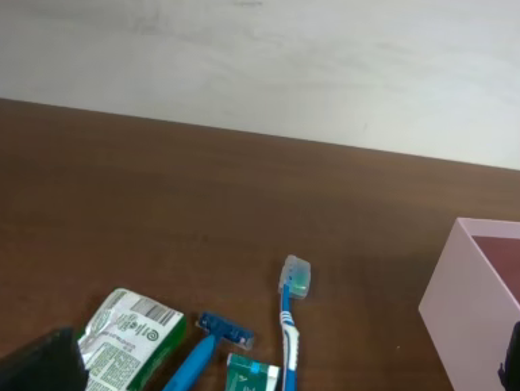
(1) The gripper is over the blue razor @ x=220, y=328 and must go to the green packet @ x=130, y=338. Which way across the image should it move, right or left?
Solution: left
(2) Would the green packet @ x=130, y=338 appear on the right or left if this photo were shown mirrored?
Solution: right
